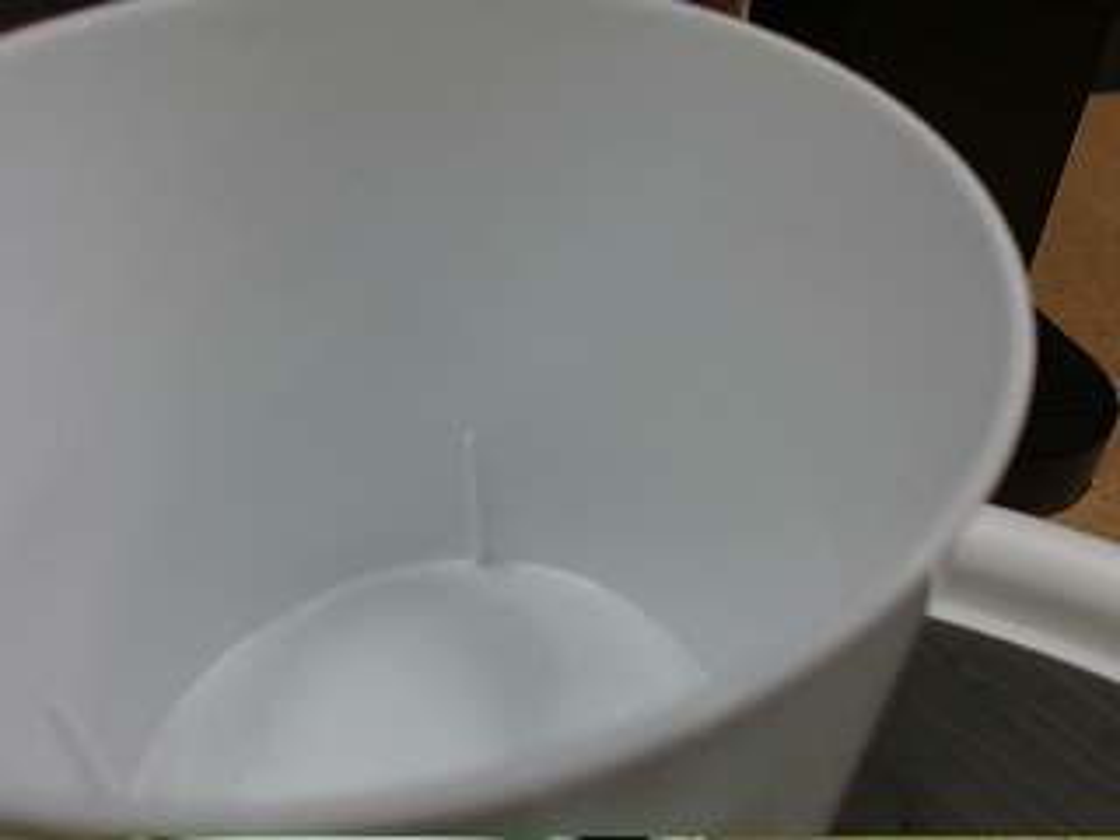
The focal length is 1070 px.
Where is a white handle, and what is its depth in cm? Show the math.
Location: (1051, 561)
Opposite edges: (1019, 644), (1060, 525)
Size in pixels = sqrt((1060 - 1019)^2 + (644 - 525)^2) = 126 px
Real size: about 1.8 cm
Depth = focal length * real size / size in pixels = 1070 * 1.8 / 126 = 15.3 cm
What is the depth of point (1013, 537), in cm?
15.0
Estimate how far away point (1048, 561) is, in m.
0.148
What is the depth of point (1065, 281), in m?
0.577
